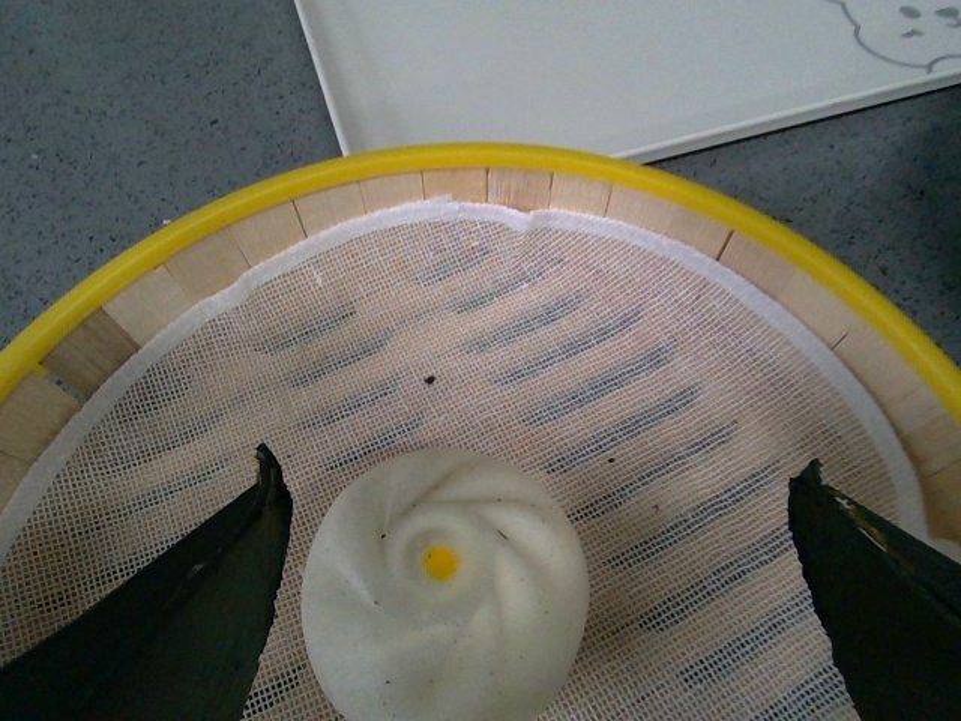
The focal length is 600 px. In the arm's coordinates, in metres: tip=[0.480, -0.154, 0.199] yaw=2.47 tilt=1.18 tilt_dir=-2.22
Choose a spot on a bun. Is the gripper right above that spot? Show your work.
Bun: at (443, 594)
Where the gripper would land: (530, 529)
Error right in the picture ≈ -0.016 m
Error up in the picture ≈ -0.013 m
Picture right, in the arm's axes = (cos(yaw), sin(yaw)) = (cos(2.47), sin(2.47)) = (-0.783, 0.622)
Picture up, in the arm's axes = (-sin(yaw), cos(yaw)) = (-0.622, -0.783)
Move = error right × picture right + error up × picture up = -0.016 × (-0.783, 0.622) + (-0.013) × (-0.622, -0.783) = (0.021, 0.000) m
Goal = tip + move = (0.480, -0.154) + (0.021, 0.000) = (0.501, -0.154) m
Distance to move = √(0.021² + 0.000²) = 0.021 m
Lined up (within 0.02 m)? 0.021 ≥ 0.02, so no
